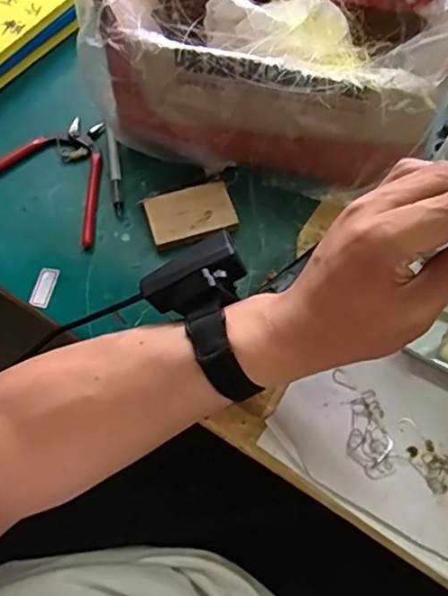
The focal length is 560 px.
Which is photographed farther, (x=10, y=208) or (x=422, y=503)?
(x=10, y=208)

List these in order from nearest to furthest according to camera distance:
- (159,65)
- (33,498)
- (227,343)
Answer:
(227,343)
(33,498)
(159,65)

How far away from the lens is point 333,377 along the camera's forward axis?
41.6 centimetres

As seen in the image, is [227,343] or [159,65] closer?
[227,343]

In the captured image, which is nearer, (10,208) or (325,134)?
(325,134)

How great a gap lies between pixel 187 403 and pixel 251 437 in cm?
7.0

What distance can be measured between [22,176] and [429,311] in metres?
0.375

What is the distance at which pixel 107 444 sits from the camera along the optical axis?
14.04 inches

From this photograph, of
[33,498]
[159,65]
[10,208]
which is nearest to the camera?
[33,498]

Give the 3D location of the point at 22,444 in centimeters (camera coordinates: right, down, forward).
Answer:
(-12.1, 8.7, 34.6)

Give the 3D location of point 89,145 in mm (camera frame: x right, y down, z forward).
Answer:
(-125, -142, 510)

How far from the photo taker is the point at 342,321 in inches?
12.32

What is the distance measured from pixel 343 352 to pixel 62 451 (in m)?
0.181

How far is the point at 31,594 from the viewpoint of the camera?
41.2 centimetres

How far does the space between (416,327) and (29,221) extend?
33.6 cm

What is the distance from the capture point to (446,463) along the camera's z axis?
389 mm

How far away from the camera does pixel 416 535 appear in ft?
1.215

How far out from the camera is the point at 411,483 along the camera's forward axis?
0.383m

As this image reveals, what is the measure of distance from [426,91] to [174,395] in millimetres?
271

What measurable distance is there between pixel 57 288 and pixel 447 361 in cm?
30.4

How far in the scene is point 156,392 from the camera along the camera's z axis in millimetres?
347

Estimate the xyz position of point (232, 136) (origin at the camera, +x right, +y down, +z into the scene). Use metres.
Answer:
(0.007, -0.132, 0.444)

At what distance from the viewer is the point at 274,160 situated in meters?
0.446
